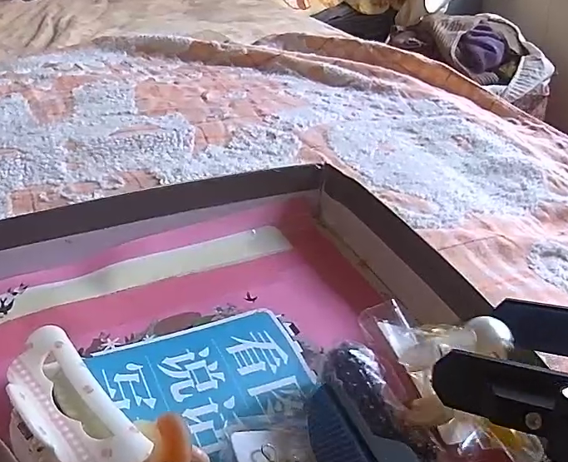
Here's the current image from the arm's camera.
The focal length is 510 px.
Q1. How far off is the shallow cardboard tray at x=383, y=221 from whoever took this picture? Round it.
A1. 30cm

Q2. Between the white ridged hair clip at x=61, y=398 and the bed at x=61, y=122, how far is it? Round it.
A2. 34cm

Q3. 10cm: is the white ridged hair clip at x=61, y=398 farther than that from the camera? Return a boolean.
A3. True

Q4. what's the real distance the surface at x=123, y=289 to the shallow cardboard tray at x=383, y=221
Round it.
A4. 15cm

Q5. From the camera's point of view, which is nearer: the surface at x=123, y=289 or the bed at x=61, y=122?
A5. The surface at x=123, y=289

